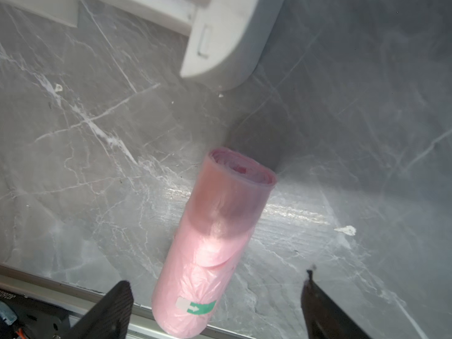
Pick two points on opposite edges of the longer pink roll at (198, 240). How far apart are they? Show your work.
Real size ≈ 4.3 cm
Opposite edges: (176, 230), (238, 259)
Size in the image = √((238 − 176)² + (259 − 230)²) = 68 px
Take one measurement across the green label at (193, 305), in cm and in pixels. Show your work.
Real size ≈ 2.5 cm
Opposite edges: (176, 304), (212, 308)
Size in the image = √((212 − 176)² + (308 − 304)²) = 36 px
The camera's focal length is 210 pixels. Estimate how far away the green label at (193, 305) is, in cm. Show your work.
Distance = focal length × real size ÷ size in the image = 210 × 2.5 ÷ 36 = 14.6 cm
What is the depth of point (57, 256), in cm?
22.9
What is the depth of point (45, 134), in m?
0.188
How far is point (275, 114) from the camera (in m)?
0.140
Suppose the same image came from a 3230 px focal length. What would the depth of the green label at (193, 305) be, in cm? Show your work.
Distance = focal length × real size ÷ size in the image = 3230 × 2.5 ÷ 36 = 224.3 cm
